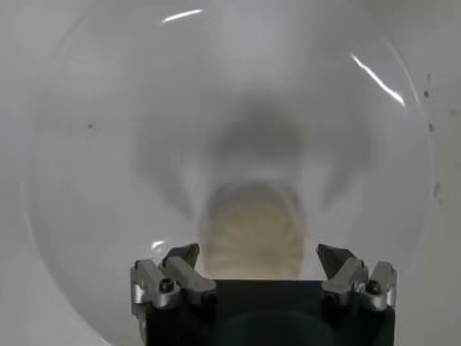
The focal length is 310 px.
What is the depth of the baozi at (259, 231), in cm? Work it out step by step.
True span ≈ 8.1 cm
Endpoints: (207, 231), (303, 231)
Apparent span = 303 - 207 = 96 px
Distance = focal length · true span / apparent span = 310 · 8.1 / 96 = 26.2 cm
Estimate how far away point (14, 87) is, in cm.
24.0
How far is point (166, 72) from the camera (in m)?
0.245
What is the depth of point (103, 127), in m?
0.241
